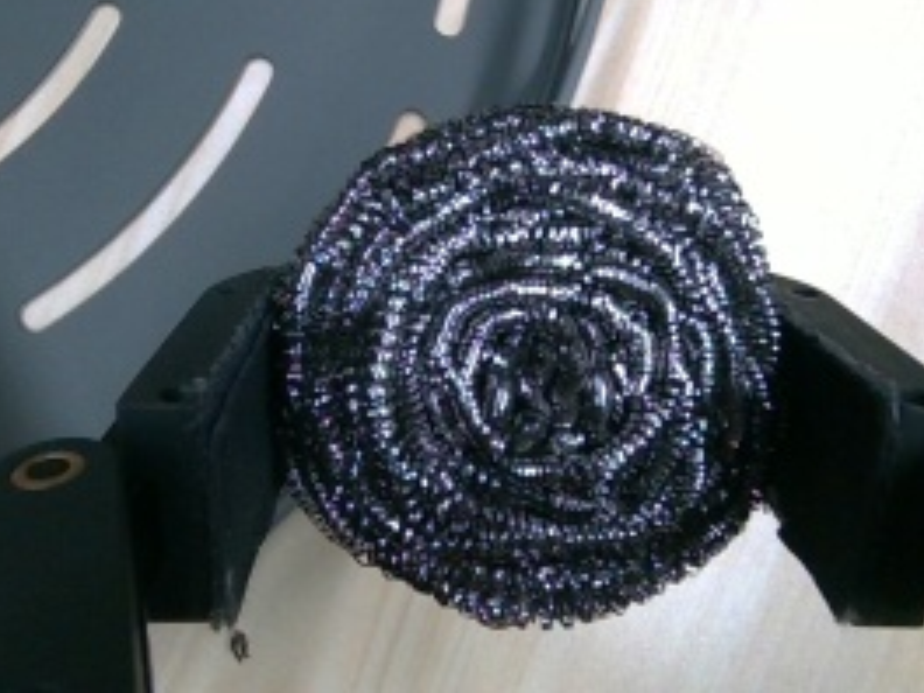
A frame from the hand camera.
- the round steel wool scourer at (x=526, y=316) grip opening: 0.054 m.
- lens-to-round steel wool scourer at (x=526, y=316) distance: 0.081 m.
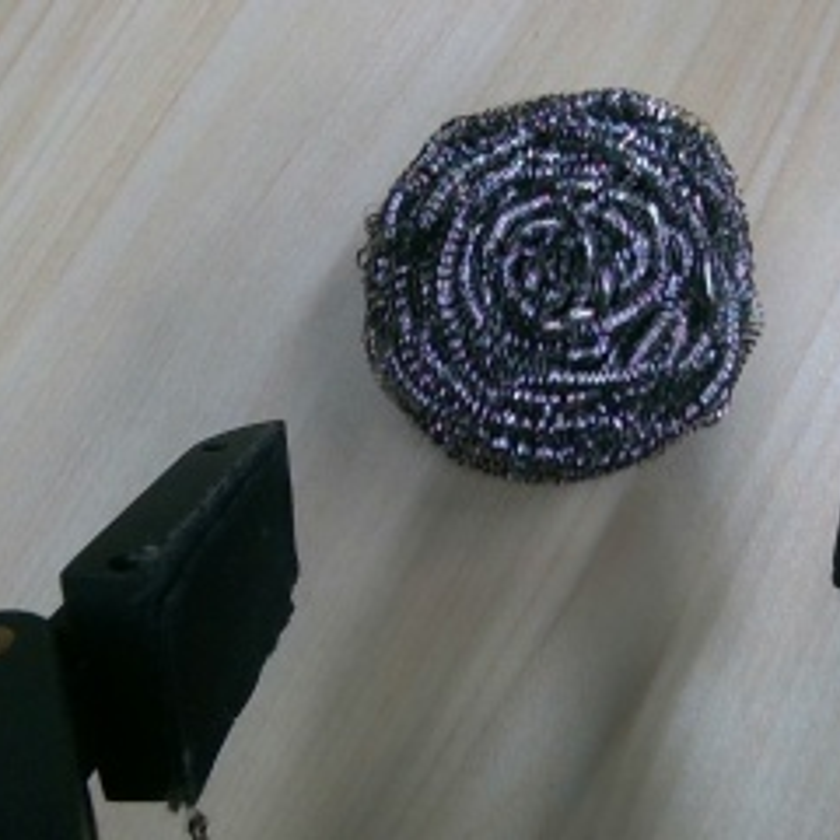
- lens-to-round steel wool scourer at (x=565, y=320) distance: 0.098 m.
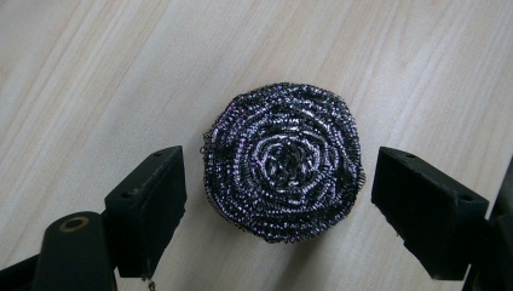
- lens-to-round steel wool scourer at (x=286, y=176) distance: 0.084 m.
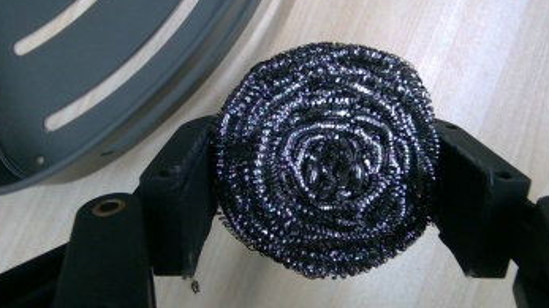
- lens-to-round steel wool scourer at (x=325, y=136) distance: 0.081 m.
